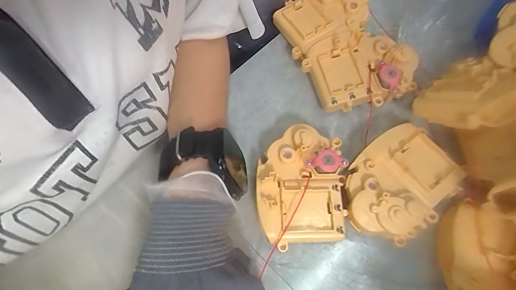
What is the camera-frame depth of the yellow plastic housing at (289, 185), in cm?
28.0
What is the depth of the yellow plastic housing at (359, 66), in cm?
31.9
